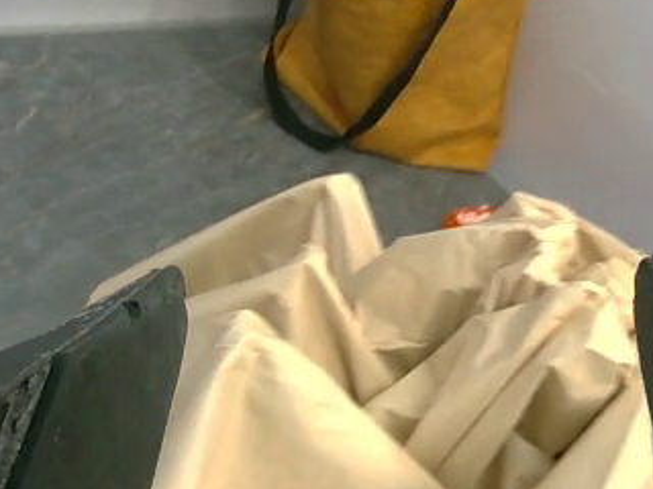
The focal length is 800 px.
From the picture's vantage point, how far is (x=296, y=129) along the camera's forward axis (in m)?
0.877

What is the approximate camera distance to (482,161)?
0.976 meters

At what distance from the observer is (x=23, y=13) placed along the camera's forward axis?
824 mm

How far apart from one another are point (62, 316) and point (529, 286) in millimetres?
435

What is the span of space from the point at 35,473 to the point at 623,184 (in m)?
0.895

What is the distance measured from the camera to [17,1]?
0.813m

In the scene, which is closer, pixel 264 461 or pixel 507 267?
pixel 264 461

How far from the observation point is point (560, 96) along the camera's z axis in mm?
935

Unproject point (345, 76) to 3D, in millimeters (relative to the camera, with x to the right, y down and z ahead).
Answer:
(21, -180, 845)

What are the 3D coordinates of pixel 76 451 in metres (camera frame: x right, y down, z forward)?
(-0.031, 0.026, 0.108)

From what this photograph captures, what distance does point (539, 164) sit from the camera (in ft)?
3.203

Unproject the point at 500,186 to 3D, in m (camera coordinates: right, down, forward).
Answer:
(0.218, -0.073, 0.978)

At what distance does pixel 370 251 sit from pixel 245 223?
5.9 cm

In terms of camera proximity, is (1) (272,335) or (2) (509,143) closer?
(1) (272,335)

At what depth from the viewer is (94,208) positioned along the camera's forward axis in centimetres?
69.5

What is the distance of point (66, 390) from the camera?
10.5cm

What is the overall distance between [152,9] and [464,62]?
0.359 m

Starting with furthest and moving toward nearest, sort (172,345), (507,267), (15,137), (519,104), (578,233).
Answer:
(519,104)
(15,137)
(578,233)
(507,267)
(172,345)

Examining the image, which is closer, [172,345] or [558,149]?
[172,345]

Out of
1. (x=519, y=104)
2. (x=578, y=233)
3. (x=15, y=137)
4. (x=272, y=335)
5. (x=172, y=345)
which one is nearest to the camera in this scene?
(x=172, y=345)

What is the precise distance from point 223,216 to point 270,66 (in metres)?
0.205

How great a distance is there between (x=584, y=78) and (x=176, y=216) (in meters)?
0.501

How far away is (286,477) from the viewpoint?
9.68 inches
